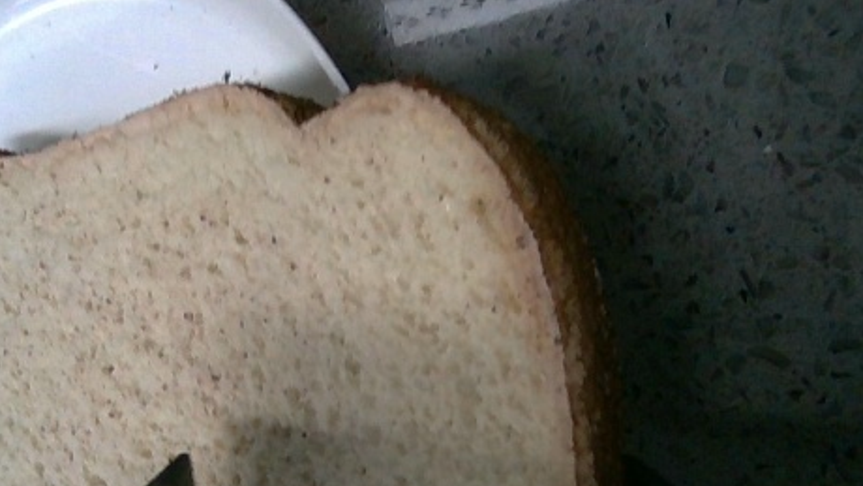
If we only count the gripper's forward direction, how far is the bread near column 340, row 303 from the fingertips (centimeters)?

~0.8 cm.

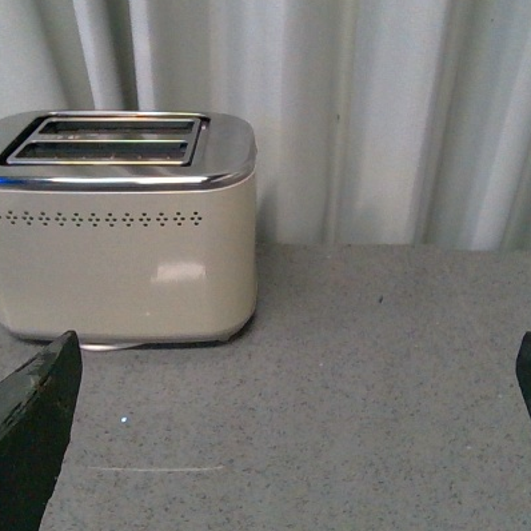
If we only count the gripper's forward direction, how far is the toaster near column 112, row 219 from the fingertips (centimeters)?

~29.1 cm.

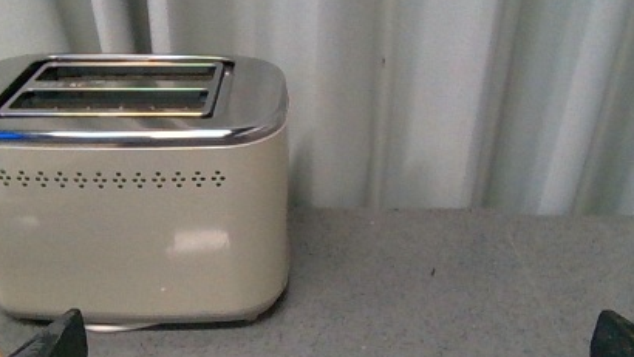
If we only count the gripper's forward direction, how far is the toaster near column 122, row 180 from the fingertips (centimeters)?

~29.2 cm.

